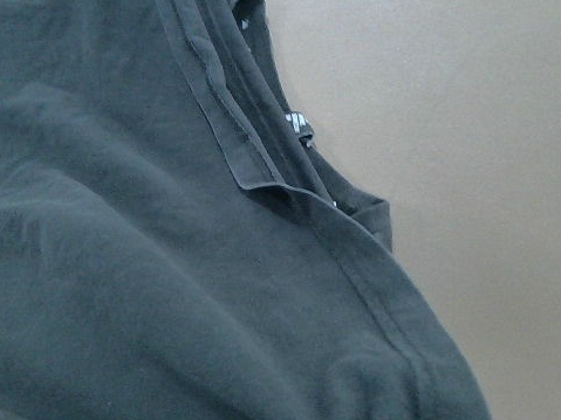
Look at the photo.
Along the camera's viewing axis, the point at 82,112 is 37.4cm out.
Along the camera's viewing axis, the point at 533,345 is 30.4cm out.
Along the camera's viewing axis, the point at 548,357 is 30.2cm out.
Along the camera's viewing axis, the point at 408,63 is 36.1cm out.
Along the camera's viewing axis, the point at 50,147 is 36.4cm out.
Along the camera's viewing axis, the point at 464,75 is 35.0cm out.
